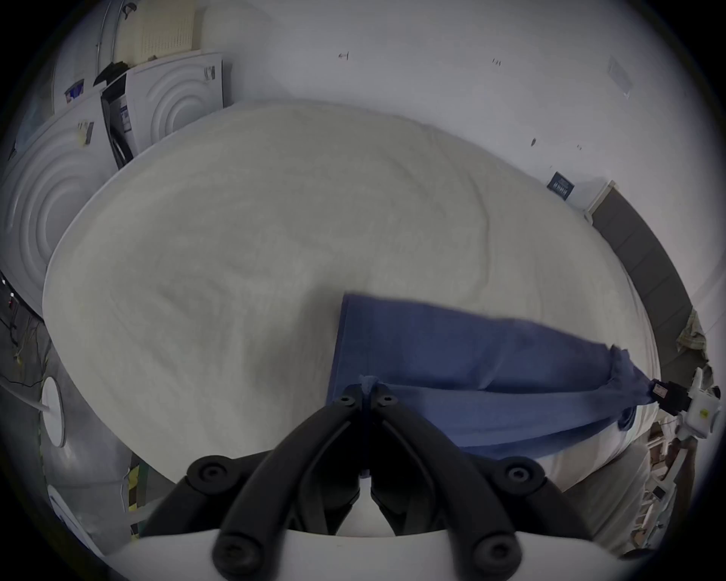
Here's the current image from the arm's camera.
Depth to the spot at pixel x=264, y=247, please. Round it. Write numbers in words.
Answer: twenty-two centimetres
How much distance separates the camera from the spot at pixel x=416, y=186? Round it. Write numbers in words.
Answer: thirty-four centimetres
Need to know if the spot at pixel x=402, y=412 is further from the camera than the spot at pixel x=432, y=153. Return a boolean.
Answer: false
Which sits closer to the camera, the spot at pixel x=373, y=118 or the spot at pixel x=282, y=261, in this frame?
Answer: the spot at pixel x=282, y=261
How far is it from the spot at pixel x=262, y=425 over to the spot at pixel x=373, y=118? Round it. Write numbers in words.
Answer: eighty-six centimetres
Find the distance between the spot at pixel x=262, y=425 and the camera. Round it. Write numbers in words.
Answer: thirteen centimetres
